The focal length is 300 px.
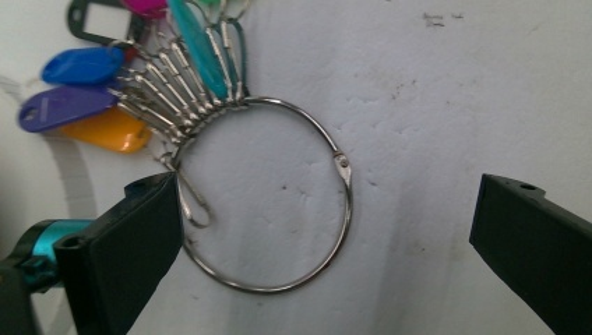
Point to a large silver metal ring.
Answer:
(278,210)

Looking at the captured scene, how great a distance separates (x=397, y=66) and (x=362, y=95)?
1.9 cm

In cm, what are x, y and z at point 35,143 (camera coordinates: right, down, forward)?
(-12.2, -1.2, 14.1)

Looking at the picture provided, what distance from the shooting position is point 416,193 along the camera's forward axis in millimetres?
129

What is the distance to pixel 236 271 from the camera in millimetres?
141

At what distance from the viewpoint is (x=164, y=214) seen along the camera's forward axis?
0.267 ft

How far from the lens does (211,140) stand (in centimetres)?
14.2

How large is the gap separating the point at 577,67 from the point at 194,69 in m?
0.158

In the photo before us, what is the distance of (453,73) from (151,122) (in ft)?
0.435

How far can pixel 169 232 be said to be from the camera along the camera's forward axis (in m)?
0.084

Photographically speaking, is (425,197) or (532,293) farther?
(425,197)

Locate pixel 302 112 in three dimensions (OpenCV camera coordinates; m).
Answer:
(0.003, -0.024, 0.133)

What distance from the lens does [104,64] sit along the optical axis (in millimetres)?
136

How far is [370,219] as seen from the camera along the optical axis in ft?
0.432

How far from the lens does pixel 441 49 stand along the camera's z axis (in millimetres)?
126

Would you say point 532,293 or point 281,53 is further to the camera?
point 281,53

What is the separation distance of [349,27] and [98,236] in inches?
4.81
